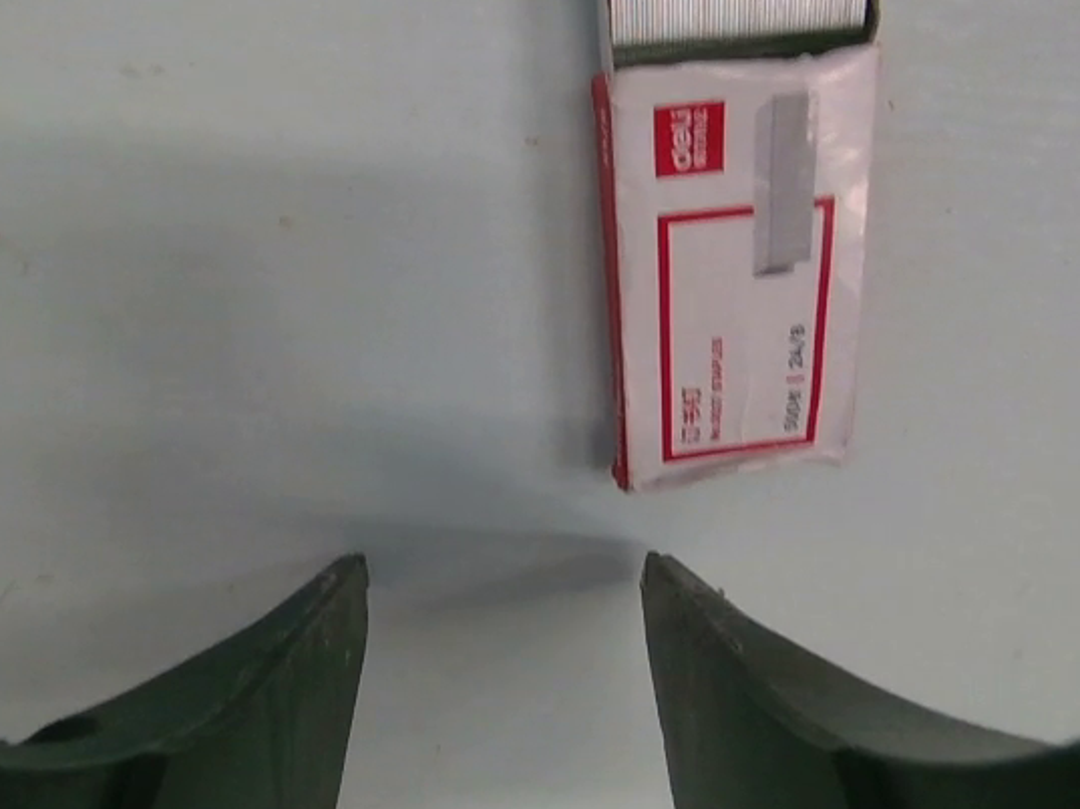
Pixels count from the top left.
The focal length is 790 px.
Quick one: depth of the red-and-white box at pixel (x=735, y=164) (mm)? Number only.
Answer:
112
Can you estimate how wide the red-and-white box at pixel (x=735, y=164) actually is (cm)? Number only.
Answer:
4
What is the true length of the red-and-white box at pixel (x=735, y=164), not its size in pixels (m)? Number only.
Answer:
0.06
